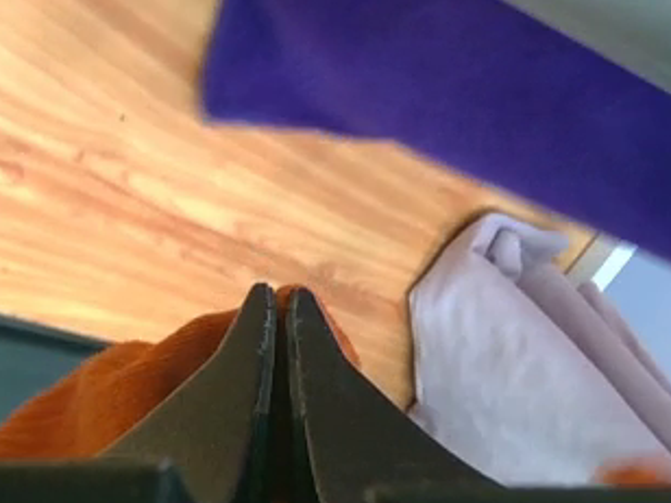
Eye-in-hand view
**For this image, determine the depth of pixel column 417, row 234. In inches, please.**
About 19.8 inches from the camera.

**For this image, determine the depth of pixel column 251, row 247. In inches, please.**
About 16.2 inches from the camera.

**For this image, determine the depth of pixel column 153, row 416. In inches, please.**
About 3.5 inches from the camera.

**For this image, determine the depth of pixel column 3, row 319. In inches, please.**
About 13.3 inches from the camera.

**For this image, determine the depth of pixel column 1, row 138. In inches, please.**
About 11.4 inches from the camera.

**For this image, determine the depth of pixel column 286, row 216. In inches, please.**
About 16.4 inches from the camera.

